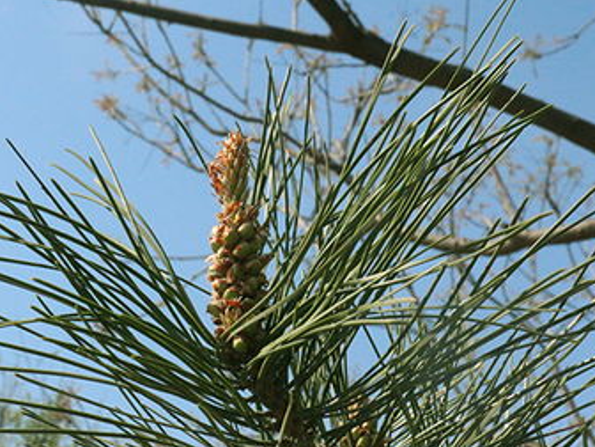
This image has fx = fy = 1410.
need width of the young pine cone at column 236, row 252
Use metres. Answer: Just about 0.020 metres.
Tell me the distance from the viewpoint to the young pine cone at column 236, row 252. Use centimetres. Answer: Roughly 49.1 centimetres.
